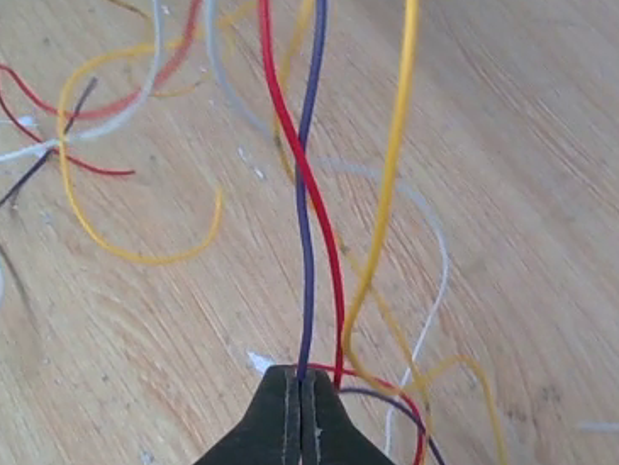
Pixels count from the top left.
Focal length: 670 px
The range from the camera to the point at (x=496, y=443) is 28.1 centimeters.
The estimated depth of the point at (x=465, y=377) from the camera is 29.8 centimeters.
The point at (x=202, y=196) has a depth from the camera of 34.1 centimeters.
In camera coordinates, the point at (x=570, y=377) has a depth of 30.2 centimeters.
